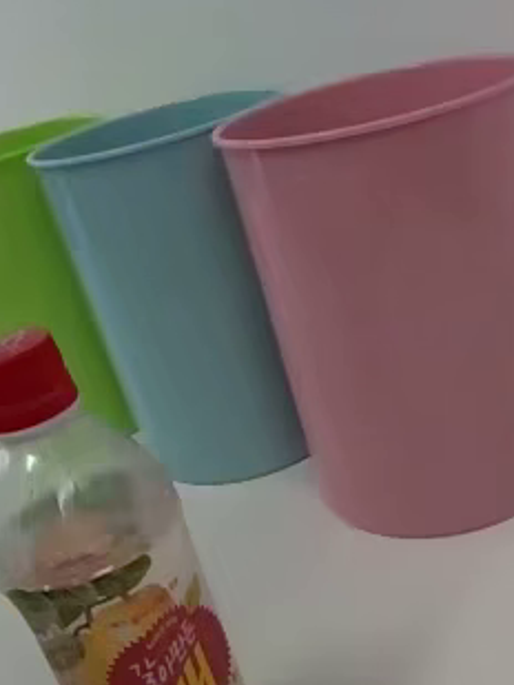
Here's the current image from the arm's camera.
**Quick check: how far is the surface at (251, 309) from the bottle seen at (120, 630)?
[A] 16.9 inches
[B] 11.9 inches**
B

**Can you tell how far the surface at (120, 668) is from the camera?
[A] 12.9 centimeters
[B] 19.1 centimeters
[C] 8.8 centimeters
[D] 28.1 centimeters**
D

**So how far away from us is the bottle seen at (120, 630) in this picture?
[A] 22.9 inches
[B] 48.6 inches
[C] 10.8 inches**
C

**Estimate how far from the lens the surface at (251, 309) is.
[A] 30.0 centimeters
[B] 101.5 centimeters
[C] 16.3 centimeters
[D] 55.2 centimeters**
D

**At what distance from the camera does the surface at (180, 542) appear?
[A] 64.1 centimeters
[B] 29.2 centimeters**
B

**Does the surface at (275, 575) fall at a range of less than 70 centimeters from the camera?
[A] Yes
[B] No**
A

